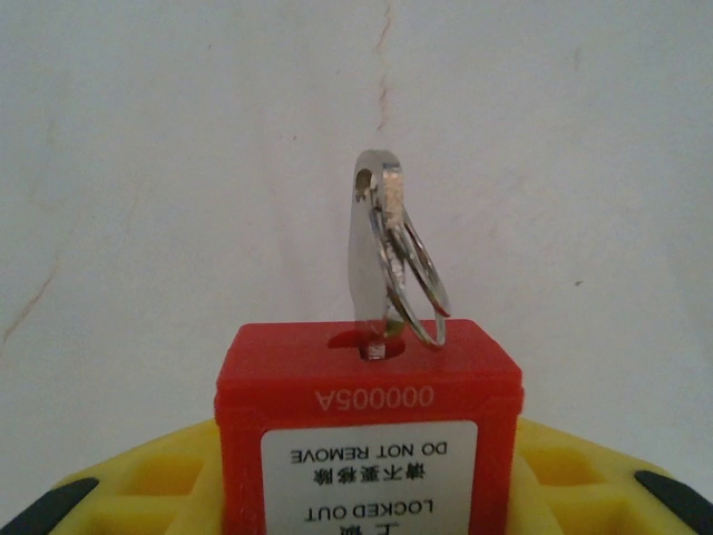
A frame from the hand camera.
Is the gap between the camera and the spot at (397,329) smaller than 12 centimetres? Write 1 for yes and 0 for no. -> 1
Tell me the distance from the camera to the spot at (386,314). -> 6.3 centimetres
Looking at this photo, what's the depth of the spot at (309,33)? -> 14.7 centimetres
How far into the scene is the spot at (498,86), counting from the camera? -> 13.6 centimetres
